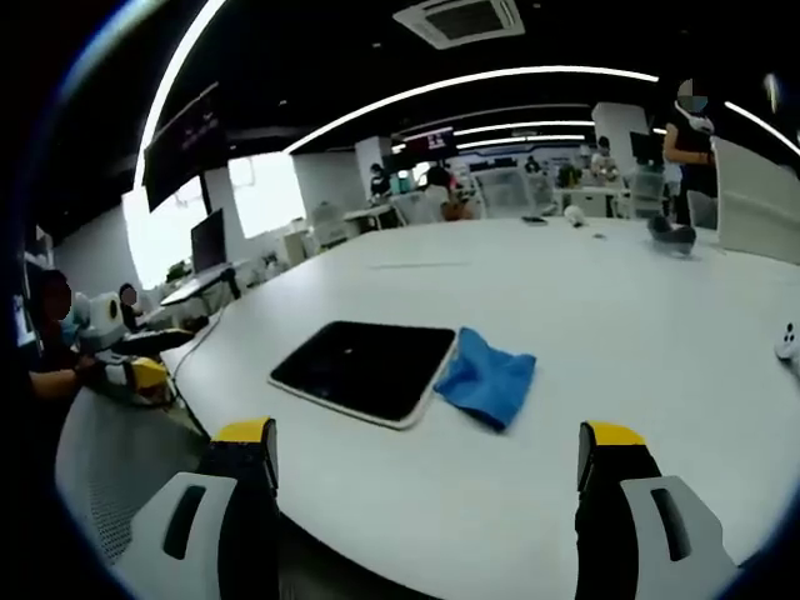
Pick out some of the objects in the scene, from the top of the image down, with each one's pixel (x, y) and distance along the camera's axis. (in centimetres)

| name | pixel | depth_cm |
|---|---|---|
| white office chair | [504, 191] | 168.3 |
| white office chair | [591, 204] | 222.3 |
| white office chair | [413, 208] | 231.0 |
| white toy | [574, 215] | 81.0 |
| white office chair | [329, 228] | 367.5 |
| black computer monitor | [208, 239] | 83.5 |
| black tablet | [380, 374] | 28.8 |
| blue cloth | [490, 384] | 21.4 |

